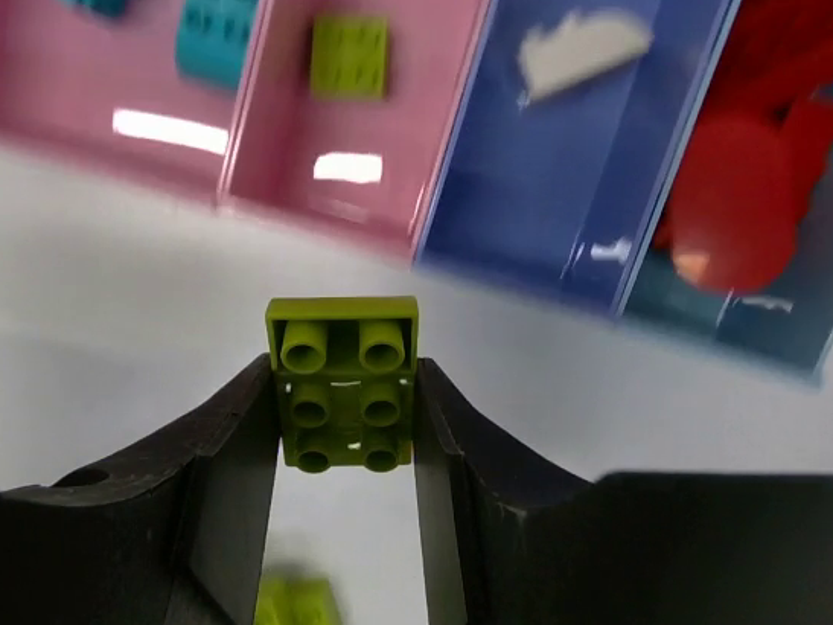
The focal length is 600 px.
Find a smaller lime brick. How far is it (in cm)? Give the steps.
Pixel: (351, 44)
Edge pixels: (349, 16), (349, 98)
Size in the image = 98 - 16 = 82 px
Physical size ≈ 3.4 cm
Distance = focal length · physical size / size in the image = 600 · 3.4 / 82 = 24.9 cm
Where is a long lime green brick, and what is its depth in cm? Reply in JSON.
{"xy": [344, 351], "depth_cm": 13.5}
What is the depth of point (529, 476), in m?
0.076
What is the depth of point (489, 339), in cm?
28.9
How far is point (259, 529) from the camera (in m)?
0.117
